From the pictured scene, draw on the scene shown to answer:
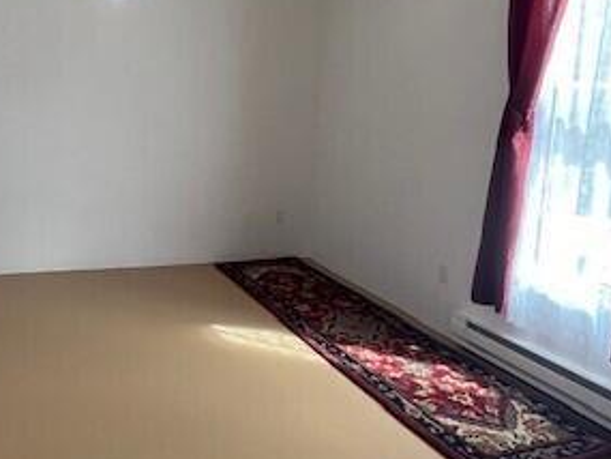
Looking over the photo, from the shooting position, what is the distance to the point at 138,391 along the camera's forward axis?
7.89 ft

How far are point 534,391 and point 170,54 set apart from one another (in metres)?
2.67

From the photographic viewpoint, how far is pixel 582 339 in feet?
8.86

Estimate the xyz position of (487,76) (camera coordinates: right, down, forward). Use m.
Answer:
(0.85, -0.76, 3.02)

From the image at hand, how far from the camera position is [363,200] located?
154 inches

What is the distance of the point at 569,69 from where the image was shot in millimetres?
2631

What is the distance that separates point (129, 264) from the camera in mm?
3842

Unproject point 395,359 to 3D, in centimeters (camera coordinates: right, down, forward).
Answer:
(38, 59, 302)

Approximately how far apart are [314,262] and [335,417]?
2024 millimetres

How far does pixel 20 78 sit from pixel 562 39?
282 cm

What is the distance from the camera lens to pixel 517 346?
2.96 meters

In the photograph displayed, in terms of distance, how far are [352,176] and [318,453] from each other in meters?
2.13

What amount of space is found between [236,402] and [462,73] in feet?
6.44

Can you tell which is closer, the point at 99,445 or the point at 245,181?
the point at 99,445

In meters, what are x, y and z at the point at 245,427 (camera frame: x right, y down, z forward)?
(-0.25, 0.72, 2.29)

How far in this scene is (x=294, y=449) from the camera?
7.26ft

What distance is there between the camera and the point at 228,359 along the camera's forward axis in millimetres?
2804

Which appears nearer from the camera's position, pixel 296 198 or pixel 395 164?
pixel 395 164

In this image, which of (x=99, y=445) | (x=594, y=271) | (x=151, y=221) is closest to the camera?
(x=99, y=445)

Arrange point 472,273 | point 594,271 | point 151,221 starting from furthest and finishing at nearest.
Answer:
point 151,221
point 472,273
point 594,271

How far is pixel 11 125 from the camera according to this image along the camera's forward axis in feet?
10.6

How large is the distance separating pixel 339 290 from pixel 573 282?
58.0 inches

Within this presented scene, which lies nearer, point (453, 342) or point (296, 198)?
point (453, 342)
